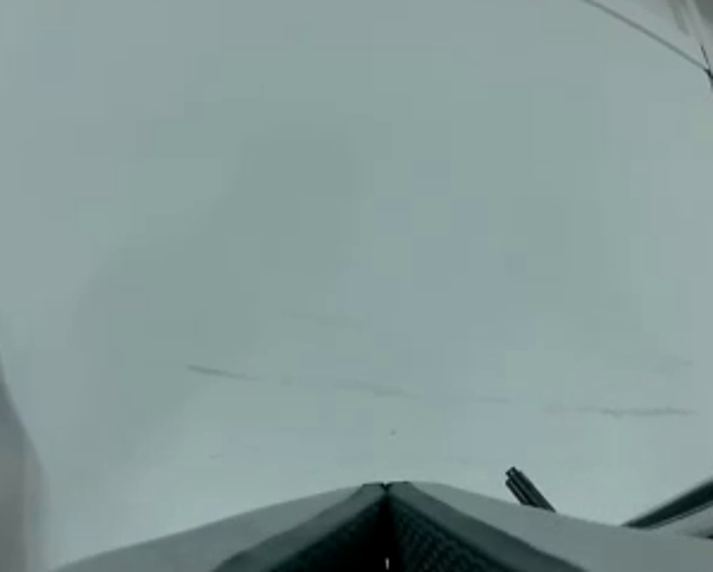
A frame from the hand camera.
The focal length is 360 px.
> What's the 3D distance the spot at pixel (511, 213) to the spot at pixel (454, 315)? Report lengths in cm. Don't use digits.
Twenty-three centimetres
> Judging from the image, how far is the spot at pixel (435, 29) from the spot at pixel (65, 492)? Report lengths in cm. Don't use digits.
One hundred eighteen centimetres
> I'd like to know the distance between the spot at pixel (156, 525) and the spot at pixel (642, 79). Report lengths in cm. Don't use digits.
One hundred fifty-three centimetres
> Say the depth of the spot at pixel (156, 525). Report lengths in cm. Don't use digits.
Fifty centimetres
